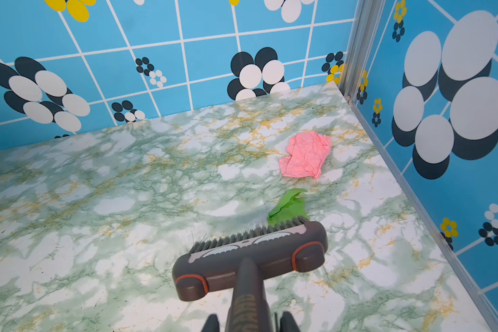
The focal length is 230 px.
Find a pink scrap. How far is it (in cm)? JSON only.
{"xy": [309, 146], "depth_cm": 44.5}
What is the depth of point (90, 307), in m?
0.359
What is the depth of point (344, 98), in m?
0.558
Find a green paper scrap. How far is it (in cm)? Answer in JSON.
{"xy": [289, 208], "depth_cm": 39.3}
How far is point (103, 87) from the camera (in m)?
0.523
